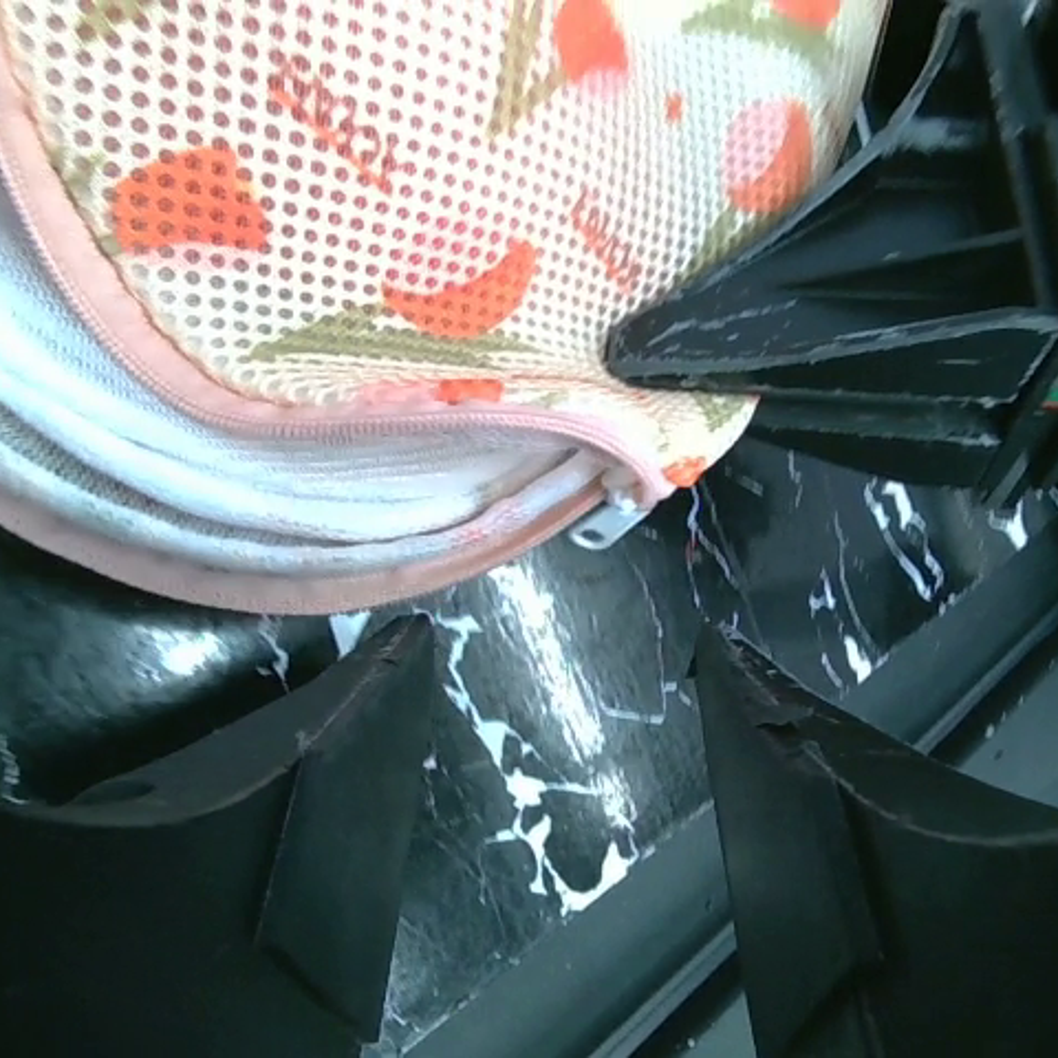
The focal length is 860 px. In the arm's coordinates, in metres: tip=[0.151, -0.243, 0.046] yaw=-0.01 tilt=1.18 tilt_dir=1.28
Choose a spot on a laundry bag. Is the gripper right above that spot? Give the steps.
Laundry bag: at (422, 221)
Where the gripper would land: (467, 661)
Error right in the image: about -0.034 m
Error up in the image: about 0.067 m
Image right, in the arm's axes = (cos(yaw), sin(yaw)) = (cos(-0.01), sin(-0.01)) = (1.000, -0.010)
Image up, in the arm's axes = (-sin(yaw), cos(yaw)) = (0.010, 1.000)
Move = error right * image right + error up * image up = -0.034 * (1.000, -0.010) + 0.067 * (0.010, 1.000) = (-0.033, 0.067) m
Goal = tip + move = (0.151, -0.243) + (-0.033, 0.067) = (0.118, -0.176) m
Length of the move = sqrt((-0.033)^2 + 0.067^2) = 0.075 m
Lined up (within 0.02 m)? 0.075 >= 0.02, so no
